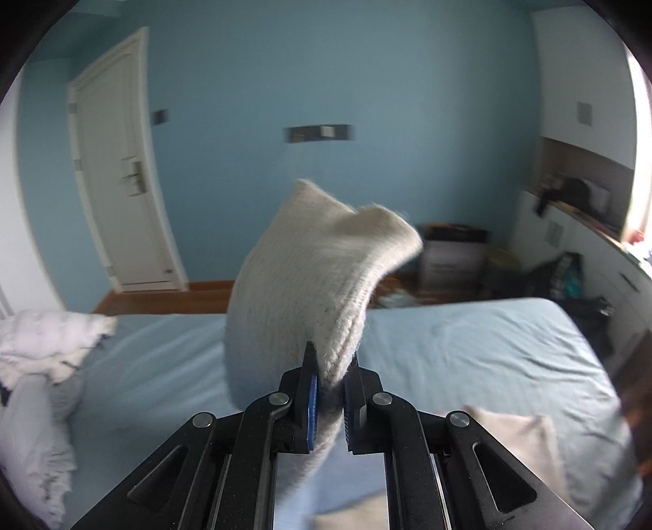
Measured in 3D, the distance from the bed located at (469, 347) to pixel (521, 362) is 0.17 m.
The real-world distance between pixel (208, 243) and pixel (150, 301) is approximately 0.80 m.
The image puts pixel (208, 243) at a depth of 1.55 m.
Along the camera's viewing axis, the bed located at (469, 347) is 0.58 m out.
